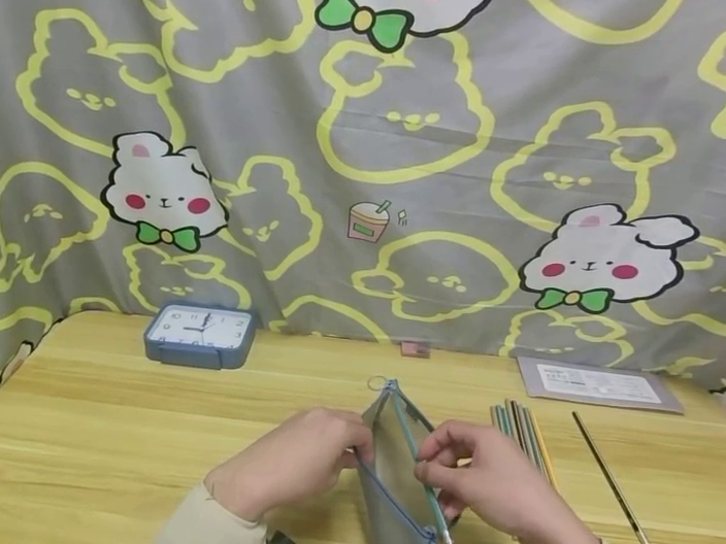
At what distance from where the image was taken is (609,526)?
1.842 ft

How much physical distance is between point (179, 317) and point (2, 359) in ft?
0.743

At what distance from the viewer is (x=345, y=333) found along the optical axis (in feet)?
2.538

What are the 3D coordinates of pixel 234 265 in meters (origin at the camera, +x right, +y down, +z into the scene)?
(-0.195, -0.010, 0.719)

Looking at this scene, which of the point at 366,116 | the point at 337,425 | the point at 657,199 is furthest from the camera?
the point at 657,199

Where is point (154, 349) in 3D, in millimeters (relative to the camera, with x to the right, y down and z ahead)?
(-295, 120, 668)

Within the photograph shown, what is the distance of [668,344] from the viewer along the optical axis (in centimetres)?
72.4

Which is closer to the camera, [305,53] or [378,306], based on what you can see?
[305,53]

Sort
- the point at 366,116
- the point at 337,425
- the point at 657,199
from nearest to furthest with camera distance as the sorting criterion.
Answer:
1. the point at 337,425
2. the point at 366,116
3. the point at 657,199

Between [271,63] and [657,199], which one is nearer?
[271,63]

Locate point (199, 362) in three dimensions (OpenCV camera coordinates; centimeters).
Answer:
(-23.2, 14.1, 67.5)

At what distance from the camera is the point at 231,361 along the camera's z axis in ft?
2.246

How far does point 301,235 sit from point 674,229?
475mm

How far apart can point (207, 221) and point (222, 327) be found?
0.185 meters

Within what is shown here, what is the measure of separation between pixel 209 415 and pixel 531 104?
57.3cm

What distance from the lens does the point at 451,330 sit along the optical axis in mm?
754

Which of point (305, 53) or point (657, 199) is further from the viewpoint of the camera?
point (657, 199)

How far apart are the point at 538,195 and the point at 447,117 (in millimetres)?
163

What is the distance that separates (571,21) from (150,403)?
693mm

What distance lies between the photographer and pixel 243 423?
0.613 m

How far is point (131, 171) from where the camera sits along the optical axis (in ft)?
1.982

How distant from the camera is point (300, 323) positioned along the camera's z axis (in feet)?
2.503

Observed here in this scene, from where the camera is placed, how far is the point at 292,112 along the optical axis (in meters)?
0.551
